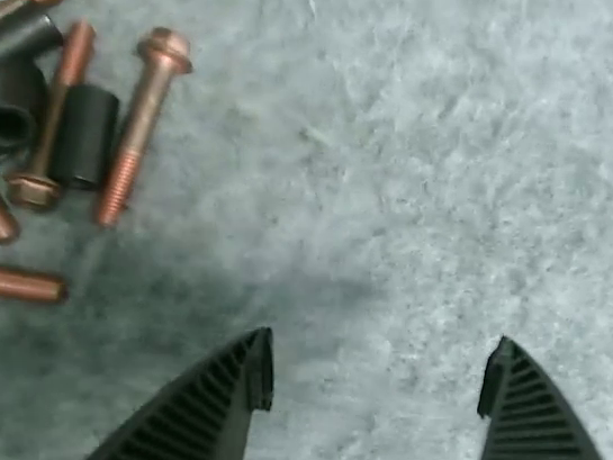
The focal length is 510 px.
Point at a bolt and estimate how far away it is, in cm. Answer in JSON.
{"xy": [143, 125], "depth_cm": 18.4}
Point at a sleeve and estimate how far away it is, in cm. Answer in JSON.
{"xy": [83, 135], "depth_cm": 17.8}
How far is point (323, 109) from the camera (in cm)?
18.9
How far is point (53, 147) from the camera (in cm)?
17.7
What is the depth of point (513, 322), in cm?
17.3
